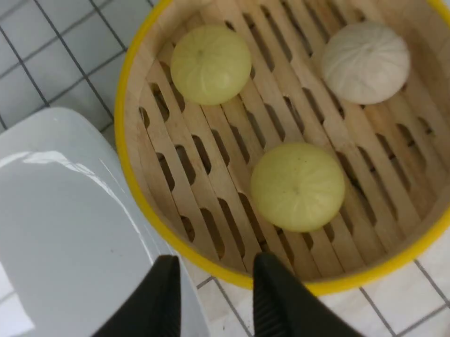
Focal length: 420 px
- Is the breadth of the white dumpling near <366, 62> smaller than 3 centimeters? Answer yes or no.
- no
